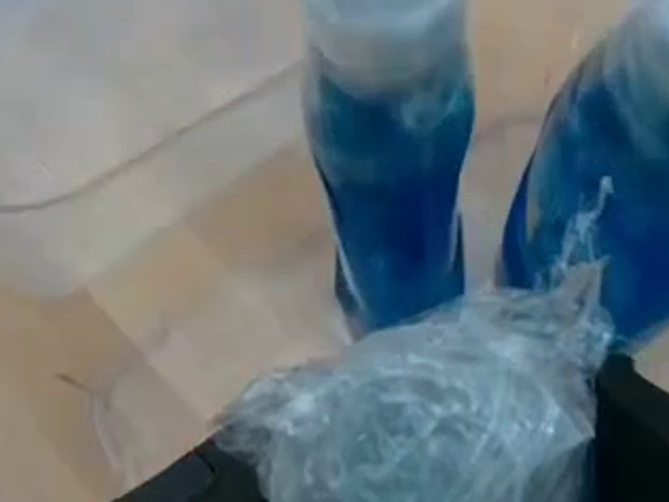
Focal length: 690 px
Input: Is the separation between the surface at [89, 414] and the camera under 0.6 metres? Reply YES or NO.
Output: YES
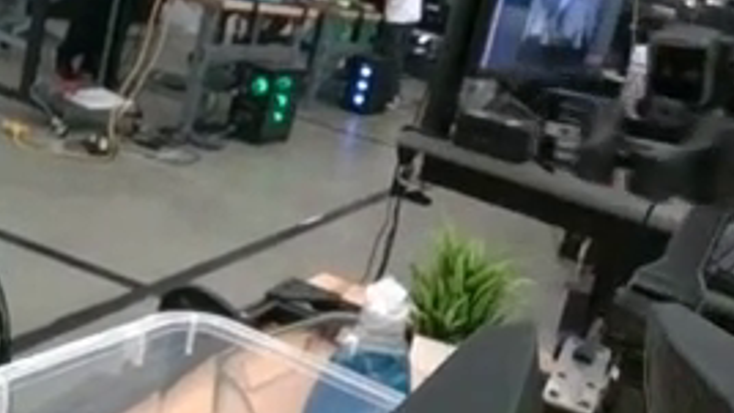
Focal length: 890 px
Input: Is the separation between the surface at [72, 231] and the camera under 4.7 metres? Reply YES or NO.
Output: YES
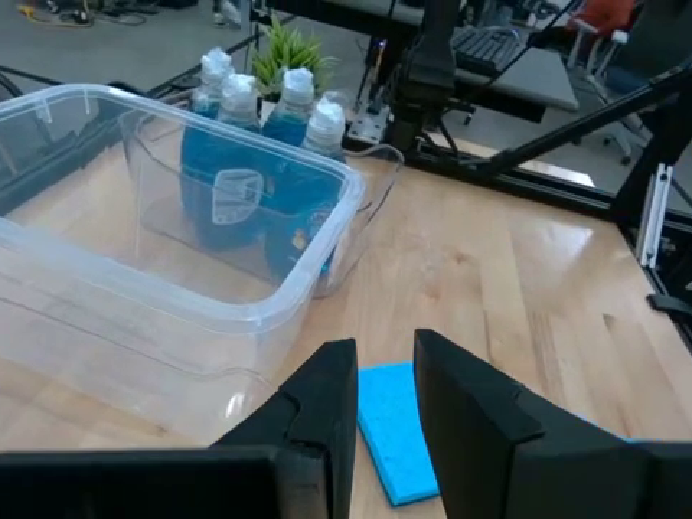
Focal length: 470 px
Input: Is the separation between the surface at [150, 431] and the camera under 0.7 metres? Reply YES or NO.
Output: YES
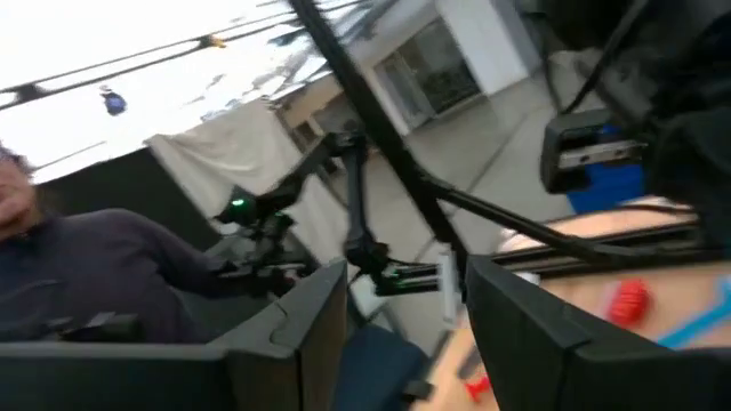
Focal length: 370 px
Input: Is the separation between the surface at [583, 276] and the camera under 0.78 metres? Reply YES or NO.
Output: YES
